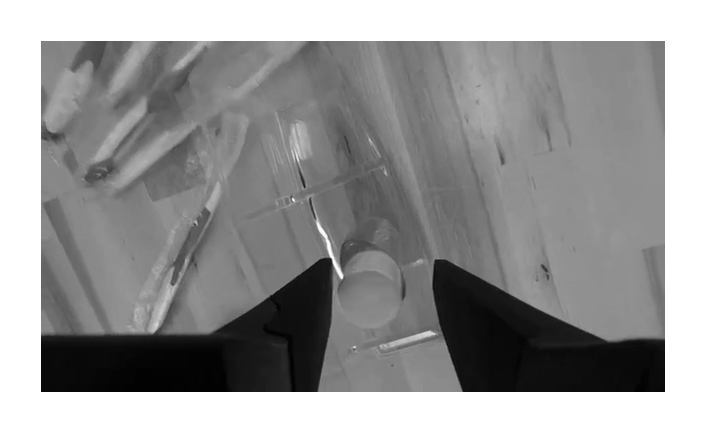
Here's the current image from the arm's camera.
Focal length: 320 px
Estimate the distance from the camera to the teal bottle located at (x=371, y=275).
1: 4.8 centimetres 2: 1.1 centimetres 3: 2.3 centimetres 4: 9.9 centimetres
4
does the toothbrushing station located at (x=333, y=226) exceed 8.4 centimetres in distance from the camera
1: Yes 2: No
1
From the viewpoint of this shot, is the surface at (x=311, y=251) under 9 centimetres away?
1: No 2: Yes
1
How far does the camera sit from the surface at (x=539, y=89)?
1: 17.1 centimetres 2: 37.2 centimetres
1
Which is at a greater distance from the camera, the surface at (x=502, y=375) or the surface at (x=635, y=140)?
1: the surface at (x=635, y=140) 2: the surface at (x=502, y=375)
1
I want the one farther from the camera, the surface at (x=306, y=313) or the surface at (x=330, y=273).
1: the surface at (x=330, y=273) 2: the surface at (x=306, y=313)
1
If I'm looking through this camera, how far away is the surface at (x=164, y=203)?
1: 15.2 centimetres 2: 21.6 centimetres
2
